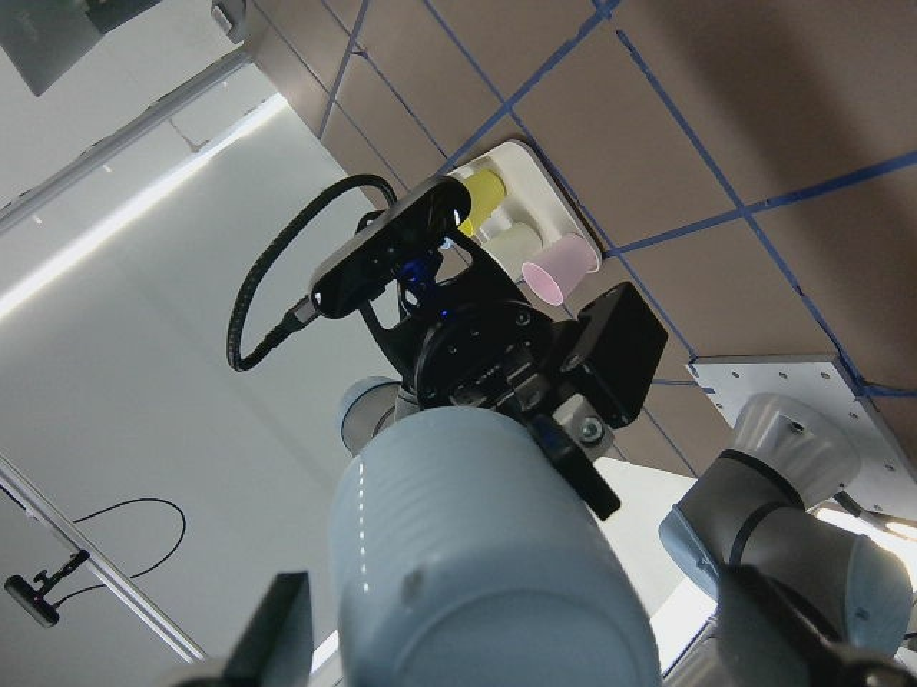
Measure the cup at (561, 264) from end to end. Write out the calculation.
Actual size ≈ 10.3 cm
Endpoints: (534, 291), (586, 241)
Apparent size = √((586 − 534)² + (291 − 241)²) = 72 px
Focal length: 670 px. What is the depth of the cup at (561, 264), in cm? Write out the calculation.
Depth = focal length × actual size ÷ apparent size = 670 × 10.3 ÷ 72 = 95.8 cm
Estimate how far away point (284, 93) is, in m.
1.382
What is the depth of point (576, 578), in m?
0.138
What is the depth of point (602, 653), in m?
0.136
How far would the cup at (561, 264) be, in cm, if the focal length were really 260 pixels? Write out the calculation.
Depth = focal length × actual size ÷ apparent size = 260 × 10.3 ÷ 72 = 37.2 cm
